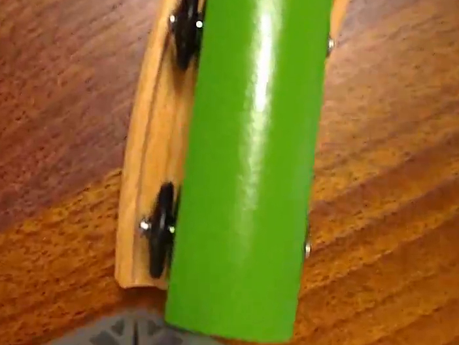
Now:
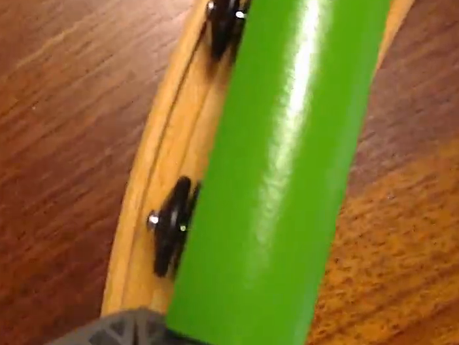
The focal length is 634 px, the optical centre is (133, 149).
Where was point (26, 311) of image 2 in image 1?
[57, 130]
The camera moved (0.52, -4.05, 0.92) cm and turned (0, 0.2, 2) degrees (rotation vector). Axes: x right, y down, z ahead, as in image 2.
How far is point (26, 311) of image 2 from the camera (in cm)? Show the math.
In image 1: (57, 130)
Lens distortion: small
With the camera's turn undone = (57, 130) rotated by (0, -0.2, -2) degrees = (54, 133)
Parallax in y = 133 - 311 = -178 px
Pixels from centre = 133 - 149 = -16 px
Depth = (focal length * move down - pixels from centre * move ahead) / parallax = (634 * (-4.05) - (-16) * 0.92) / (-178) = (-2567.7 - (-14.72)) / (-178) = -2552.98 / (-178) = 14.3 cm
